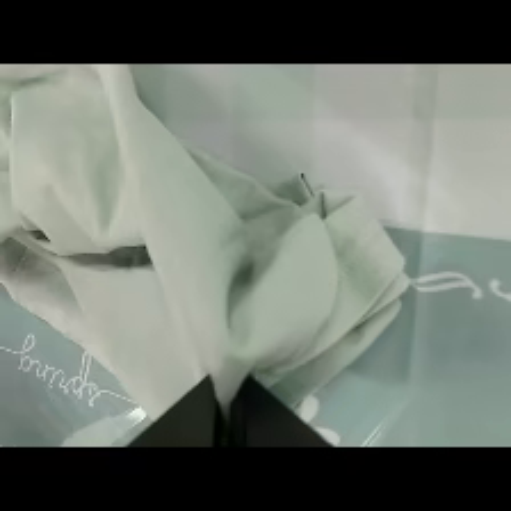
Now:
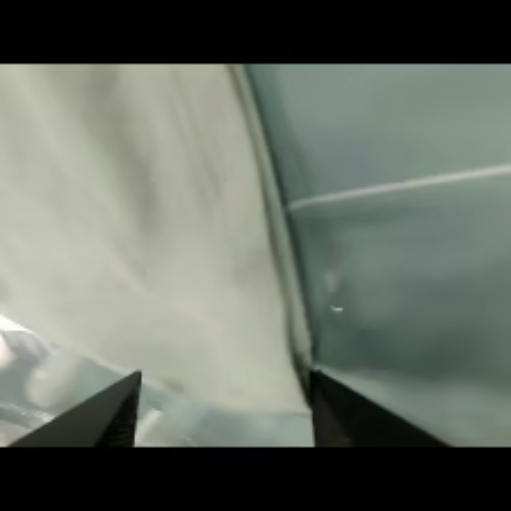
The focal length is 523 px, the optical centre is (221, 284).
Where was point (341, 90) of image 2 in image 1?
out of view
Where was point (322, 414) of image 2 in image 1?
on the gripper
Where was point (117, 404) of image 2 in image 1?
on the gripper
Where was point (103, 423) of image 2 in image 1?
on the gripper
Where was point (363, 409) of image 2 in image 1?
on the gripper
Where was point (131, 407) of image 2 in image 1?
on the gripper
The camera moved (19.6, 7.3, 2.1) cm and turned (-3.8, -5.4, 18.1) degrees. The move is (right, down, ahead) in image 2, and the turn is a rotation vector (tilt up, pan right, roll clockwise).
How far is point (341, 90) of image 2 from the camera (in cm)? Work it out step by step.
Same point in image 1: out of view, so can't triangulate
Depth by eye ~ 11.8 cm
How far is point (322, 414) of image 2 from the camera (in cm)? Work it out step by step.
Same point in image 1: it moves with the camera, so can't triangulate
Depth by eye ~ 17.6 cm
